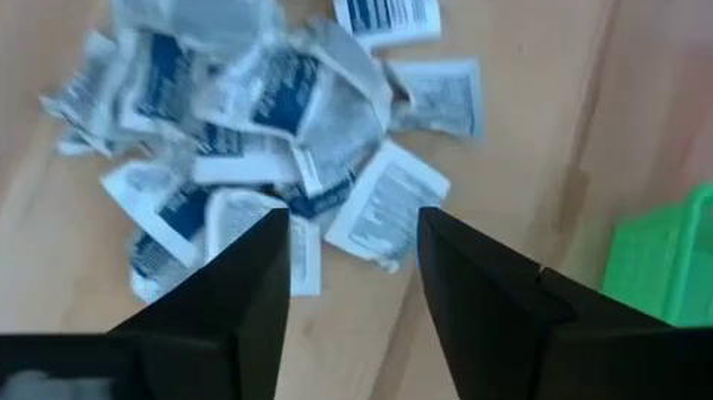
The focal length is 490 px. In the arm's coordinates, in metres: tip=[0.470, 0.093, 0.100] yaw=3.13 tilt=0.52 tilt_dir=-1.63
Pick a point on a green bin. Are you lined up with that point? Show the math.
Green bin: at (687, 251)
Where the gripper would land: (335, 236)
Gap right in the image ≈ 0.119 m
Gap up in the image ≈ -0.006 m
Image right, in the arm's axes = (cos(yaw), sin(yaw)) = (cos(3.13), sin(3.13)) = (-1.000, 0.012)
Image up, in the arm's axes = (-sin(yaw), cos(yaw)) = (-0.012, -1.000)
Move = gap right · image right + gap up · image up = 0.119 · (-1.000, 0.012) + (-0.006) · (-0.012, -1.000) = (-0.119, 0.007) m
Target = tip + move = (0.470, 0.093) + (-0.119, 0.007) = (0.351, 0.100) m
Length of the move = √((-0.119)² + 0.007²) = 0.119 m
Lined up (within 0.02 m)? 0.119 ≥ 0.02, so no
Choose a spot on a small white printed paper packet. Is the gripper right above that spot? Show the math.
Small white printed paper packet: at (402, 186)
Where the gripper would land: (335, 236)
Gap right in the image ≈ 0.029 m
Gap up in the image ≈ 0.021 m
Image right, in the arm's axes = (cos(yaw), sin(yaw)) = (cos(3.13), sin(3.13)) = (-1.000, 0.012)
Image up, in the arm's axes = (-sin(yaw), cos(yaw)) = (-0.012, -1.000)
Move = gap right · image right + gap up · image up = 0.029 · (-1.000, 0.012) + 0.021 · (-0.012, -1.000) = (-0.029, -0.021) m
Target = tip + move = (0.470, 0.093) + (-0.029, -0.021) = (0.441, 0.072) m
Length of the move = √((-0.029)² + (-0.021)²) = 0.036 m
Lined up (within 0.02 m)? 0.036 ≥ 0.02, so no
